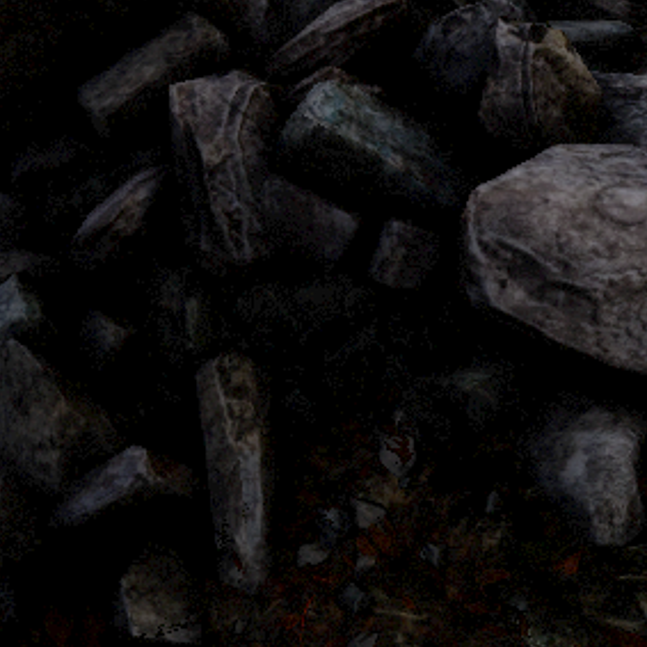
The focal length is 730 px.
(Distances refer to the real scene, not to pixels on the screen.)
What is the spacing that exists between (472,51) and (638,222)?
1.12 metres

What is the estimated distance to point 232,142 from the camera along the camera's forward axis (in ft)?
8.96

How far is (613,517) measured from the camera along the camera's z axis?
6.66 feet

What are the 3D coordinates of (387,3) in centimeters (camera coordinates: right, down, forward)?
(23, -136, 334)

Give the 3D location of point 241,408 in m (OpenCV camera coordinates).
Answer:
(-0.27, 0.27, 2.29)

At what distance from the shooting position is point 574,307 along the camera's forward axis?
2.26m

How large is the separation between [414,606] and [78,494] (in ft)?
3.40

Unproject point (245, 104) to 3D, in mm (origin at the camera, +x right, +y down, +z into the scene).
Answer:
(-321, -835, 2836)

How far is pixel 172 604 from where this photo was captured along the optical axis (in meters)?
2.01

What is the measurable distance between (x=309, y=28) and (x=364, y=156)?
2.95 ft

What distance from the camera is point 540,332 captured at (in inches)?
89.2

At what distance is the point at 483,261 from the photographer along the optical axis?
231 cm

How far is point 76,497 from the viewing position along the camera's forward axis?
2.18m

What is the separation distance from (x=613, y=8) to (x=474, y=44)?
1.22m

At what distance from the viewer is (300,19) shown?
142 inches

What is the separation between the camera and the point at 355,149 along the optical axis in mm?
2694

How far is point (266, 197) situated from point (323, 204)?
216 millimetres
